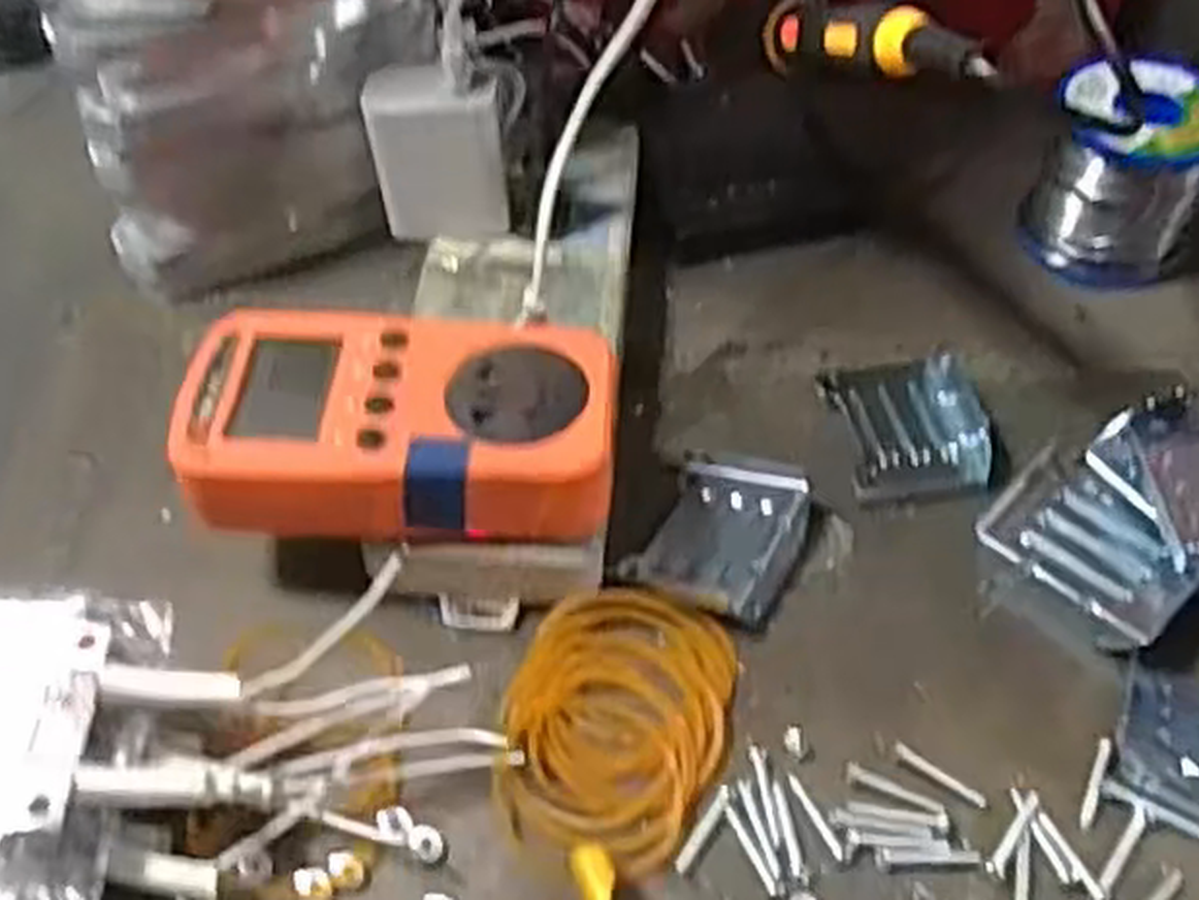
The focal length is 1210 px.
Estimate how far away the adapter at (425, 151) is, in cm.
44.8
